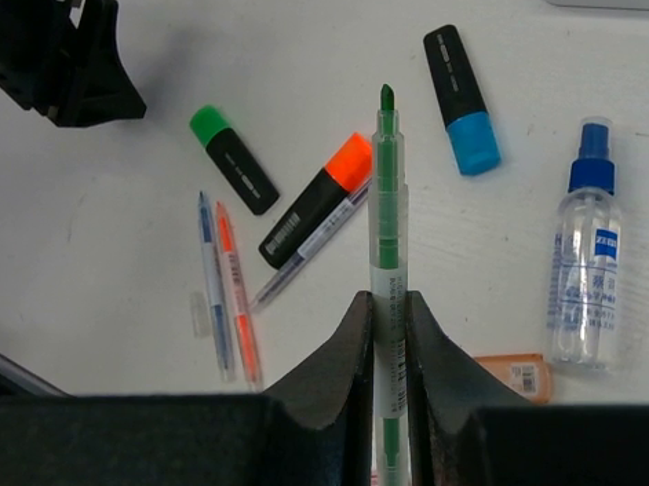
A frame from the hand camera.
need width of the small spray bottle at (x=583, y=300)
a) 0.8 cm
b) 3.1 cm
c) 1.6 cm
b)
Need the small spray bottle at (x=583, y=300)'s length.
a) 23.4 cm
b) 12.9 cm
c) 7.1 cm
b)
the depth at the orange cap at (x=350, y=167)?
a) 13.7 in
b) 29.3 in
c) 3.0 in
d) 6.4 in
a)
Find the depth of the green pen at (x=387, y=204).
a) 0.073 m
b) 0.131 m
b)
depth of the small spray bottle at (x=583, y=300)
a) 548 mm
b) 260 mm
b)
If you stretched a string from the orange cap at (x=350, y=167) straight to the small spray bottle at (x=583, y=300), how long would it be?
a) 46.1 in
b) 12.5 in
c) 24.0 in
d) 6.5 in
d)
